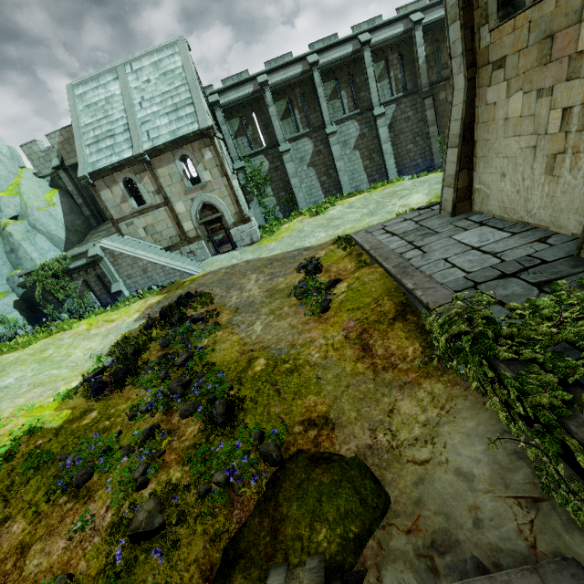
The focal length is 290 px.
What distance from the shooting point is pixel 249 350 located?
858 centimetres

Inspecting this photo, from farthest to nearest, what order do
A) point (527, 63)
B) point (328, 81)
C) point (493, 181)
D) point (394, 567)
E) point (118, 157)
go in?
1. point (328, 81)
2. point (118, 157)
3. point (493, 181)
4. point (527, 63)
5. point (394, 567)

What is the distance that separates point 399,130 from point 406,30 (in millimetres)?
6028

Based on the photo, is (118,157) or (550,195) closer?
(550,195)

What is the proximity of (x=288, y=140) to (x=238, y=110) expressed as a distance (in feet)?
13.7

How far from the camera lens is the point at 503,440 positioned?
3854 mm

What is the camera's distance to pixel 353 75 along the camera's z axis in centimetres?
2098

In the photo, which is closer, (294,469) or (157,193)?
(294,469)

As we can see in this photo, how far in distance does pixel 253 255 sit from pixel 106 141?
462 inches

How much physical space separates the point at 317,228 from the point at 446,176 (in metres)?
9.93

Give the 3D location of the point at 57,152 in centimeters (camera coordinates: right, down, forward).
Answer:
(-1756, -1044, 2191)

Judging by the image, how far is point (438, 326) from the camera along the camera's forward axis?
503cm

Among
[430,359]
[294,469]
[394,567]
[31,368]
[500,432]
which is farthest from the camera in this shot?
[31,368]

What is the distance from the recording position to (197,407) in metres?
6.93

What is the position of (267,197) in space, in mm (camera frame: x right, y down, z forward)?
(-1960, -7656, 23672)

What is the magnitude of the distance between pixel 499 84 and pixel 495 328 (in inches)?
257

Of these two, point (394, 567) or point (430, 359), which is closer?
point (394, 567)

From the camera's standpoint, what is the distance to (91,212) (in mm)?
23531

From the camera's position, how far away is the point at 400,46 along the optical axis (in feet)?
67.3

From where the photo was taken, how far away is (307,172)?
23.2 m

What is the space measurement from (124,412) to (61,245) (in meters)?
18.9

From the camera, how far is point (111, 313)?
16.8m

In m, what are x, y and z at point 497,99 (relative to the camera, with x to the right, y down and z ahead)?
(5.10, -4.76, 7.24)
